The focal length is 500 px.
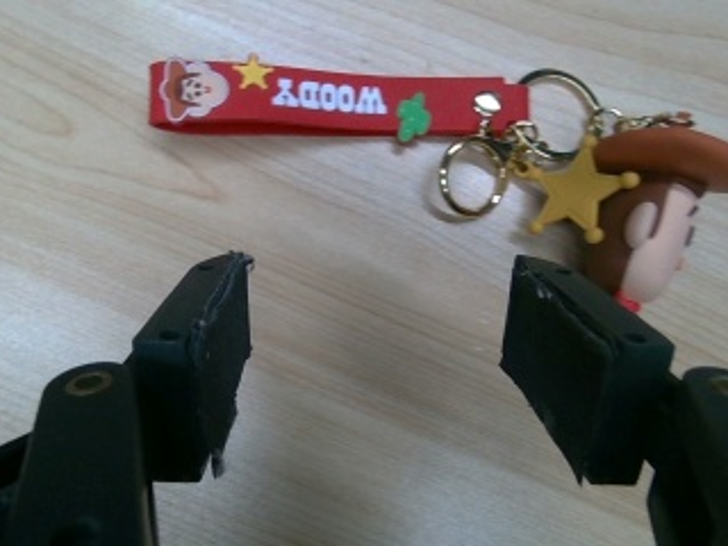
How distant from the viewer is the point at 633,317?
0.077 meters

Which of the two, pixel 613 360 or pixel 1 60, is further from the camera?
pixel 1 60

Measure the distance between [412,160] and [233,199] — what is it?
0.180 feet

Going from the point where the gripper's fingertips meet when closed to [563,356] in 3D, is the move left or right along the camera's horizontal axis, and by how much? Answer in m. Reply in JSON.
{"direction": "right", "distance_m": 0.030}

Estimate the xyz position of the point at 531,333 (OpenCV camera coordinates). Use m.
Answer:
(0.031, 0.011, 0.093)

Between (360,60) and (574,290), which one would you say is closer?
(574,290)

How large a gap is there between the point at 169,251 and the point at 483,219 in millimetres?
93

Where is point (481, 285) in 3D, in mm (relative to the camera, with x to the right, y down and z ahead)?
(35, 4, 149)

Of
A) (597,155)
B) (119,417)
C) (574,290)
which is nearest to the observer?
(119,417)

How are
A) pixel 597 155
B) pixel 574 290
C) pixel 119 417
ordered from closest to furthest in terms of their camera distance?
pixel 119 417
pixel 574 290
pixel 597 155

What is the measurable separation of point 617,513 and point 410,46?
153 mm

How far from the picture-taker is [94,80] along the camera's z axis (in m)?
0.143

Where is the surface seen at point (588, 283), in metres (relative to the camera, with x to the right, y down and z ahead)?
(0.039, 0.002, 0.089)

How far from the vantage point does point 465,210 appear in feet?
0.475

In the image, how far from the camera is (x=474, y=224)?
150 mm

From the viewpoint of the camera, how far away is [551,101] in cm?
15.5

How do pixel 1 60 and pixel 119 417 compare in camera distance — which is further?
pixel 1 60

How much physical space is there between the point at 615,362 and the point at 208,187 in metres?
0.115

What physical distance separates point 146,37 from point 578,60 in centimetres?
13.3

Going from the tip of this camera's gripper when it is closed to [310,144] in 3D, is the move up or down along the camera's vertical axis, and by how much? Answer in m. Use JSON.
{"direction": "up", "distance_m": 0.045}

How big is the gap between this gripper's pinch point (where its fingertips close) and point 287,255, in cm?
4.2

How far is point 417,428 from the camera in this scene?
0.145 m

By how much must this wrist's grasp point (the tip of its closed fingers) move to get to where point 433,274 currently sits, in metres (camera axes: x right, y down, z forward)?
(0.017, -0.006, 0.035)

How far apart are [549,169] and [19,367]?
16.5cm

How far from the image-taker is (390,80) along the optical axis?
144mm

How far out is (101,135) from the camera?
5.58 inches

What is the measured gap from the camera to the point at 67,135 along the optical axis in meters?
0.141
